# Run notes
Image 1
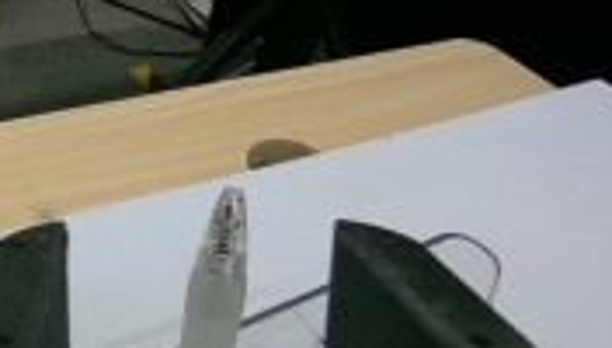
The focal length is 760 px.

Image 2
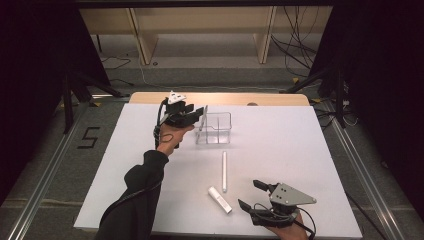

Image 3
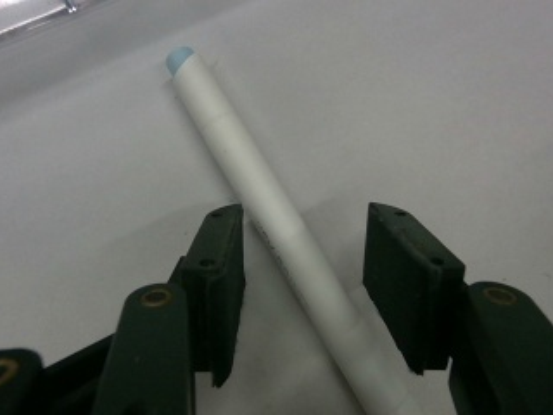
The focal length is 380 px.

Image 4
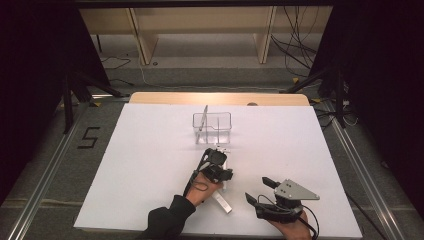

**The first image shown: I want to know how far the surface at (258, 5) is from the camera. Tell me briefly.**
The scene depth at the surface at (258, 5) is 136.9 centimeters.

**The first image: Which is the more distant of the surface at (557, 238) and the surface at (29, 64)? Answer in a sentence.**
Comparing how far the surface at (557, 238) and the surface at (29, 64) are from the camera, the farther is the surface at (29, 64).

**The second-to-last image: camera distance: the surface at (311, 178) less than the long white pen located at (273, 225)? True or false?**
False

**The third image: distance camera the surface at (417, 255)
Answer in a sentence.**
Along the camera's viewing axis, the surface at (417, 255) is 6.9 centimeters out.

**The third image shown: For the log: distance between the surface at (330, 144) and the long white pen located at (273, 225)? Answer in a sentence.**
From the surface at (330, 144) to the long white pen located at (273, 225) it is 4.7 centimeters.

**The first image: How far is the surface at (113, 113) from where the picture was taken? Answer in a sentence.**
The distance from the camera to the surface at (113, 113) is 41.6 centimeters.

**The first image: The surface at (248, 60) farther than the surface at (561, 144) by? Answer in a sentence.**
With the surface at (561, 144) set to zero depth, the surface at (248, 60) sits at 92.6 centimeters.

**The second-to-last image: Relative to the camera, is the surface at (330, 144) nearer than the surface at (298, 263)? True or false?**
False

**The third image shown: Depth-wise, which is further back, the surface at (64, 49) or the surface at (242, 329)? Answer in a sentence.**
Of the surface at (64, 49) and the surface at (242, 329), the one farther from the camera is the surface at (64, 49).

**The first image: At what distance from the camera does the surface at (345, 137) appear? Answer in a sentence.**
As far as I can tell, the surface at (345, 137) is 46.0 centimeters from the camera.

